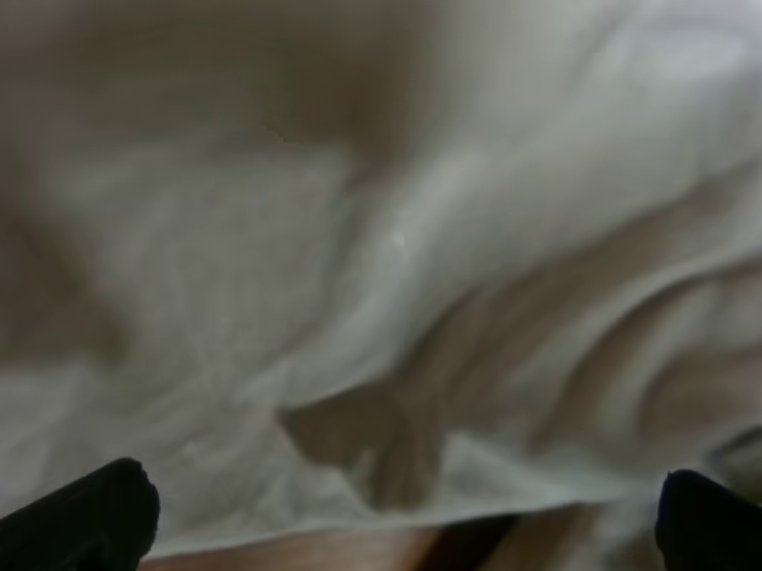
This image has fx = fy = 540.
**What's the left-right separation from the fingertips to the cloth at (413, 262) in millimeters? A rough figure will do. Format: JSON Use signs: + is right.**
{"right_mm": 2}

**How far does the hand need to go straight ahead to be even with the cloth in millimeters? A rough figure will do. Format: JSON**
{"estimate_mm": 34}

**wrist cam: the cloth above or below the jaws' center line, how far
(in millimeters) A rough figure will do. Format: JSON Positive means up.**
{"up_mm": 29}

